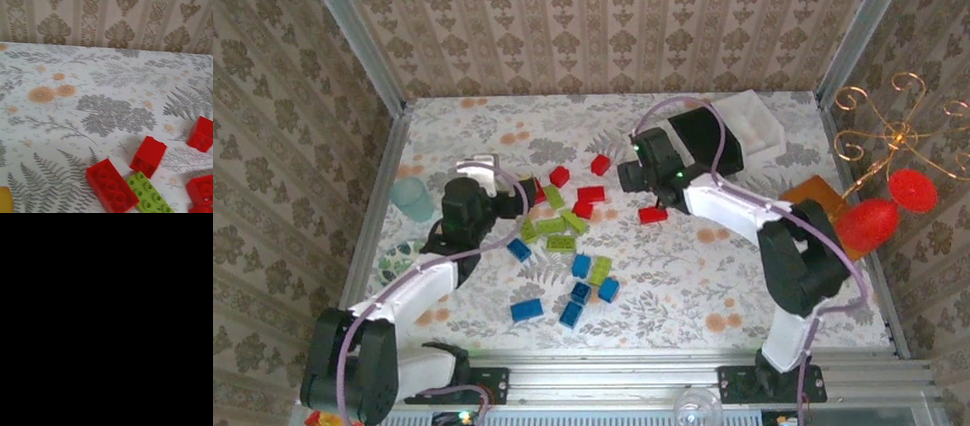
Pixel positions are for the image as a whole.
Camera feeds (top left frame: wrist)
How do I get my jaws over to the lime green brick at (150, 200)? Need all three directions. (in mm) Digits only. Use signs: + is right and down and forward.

[+41, +127, +114]

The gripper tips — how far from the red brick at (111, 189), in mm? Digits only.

159

